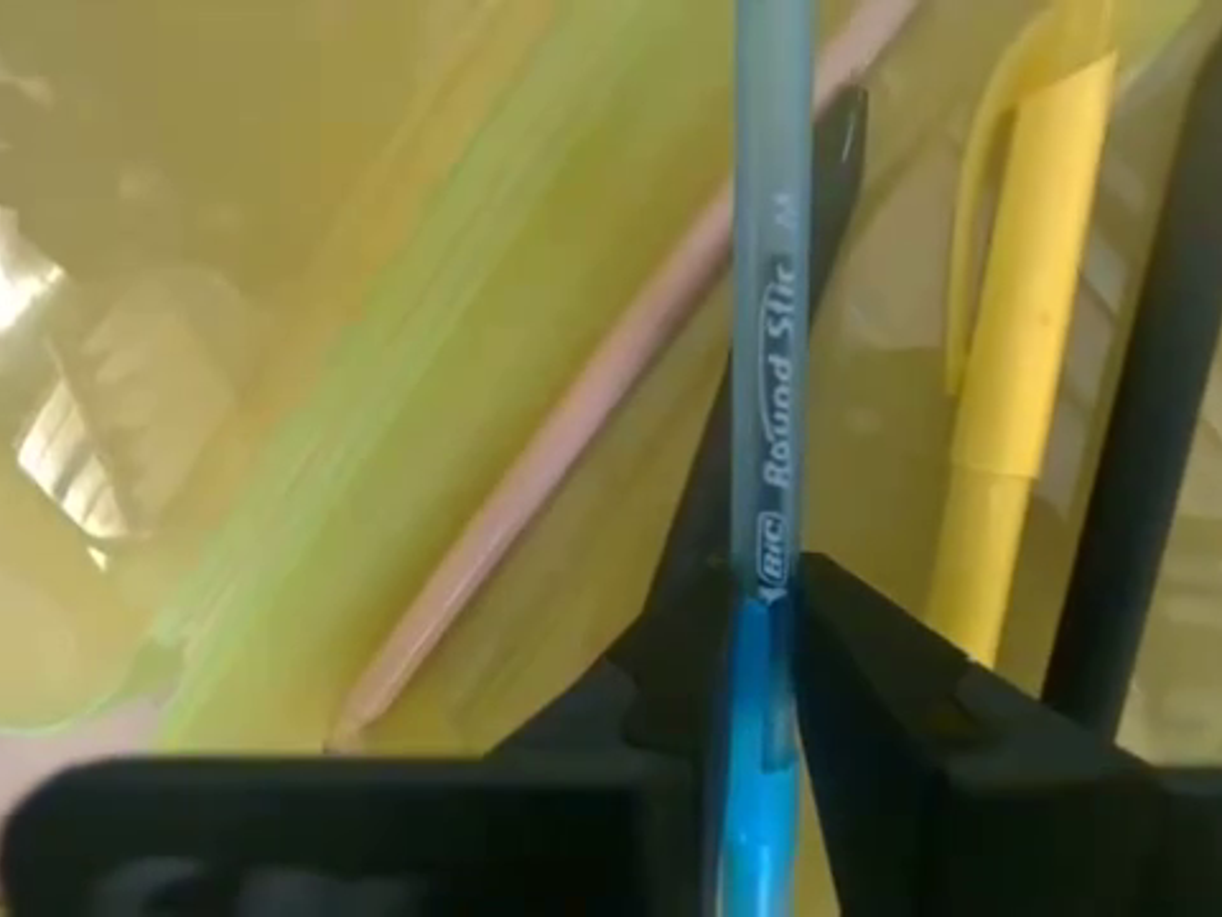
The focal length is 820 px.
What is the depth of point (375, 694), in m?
0.132
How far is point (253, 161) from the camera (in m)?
0.130
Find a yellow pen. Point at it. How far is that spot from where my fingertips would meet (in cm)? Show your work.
Where the fingertips would meet: pixel (765, 597), depth ~ 10.9 cm
Yellow pen: pixel (1047, 98), depth ~ 10.4 cm
Ahead = object depth - fingertip depth = 10.4 - 10.9 = -0.5 cm
Right of the fingertips ~ 3.6 cm
Down from the fingertips ~ -6.4 cm
Straight-line distance = sqrt(ahead**2 + right**2 + down**2) = sqrt((-0.5)**2 + 3.6**2 + (-6.4)**2) = 7.4 cm
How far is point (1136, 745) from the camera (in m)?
0.117
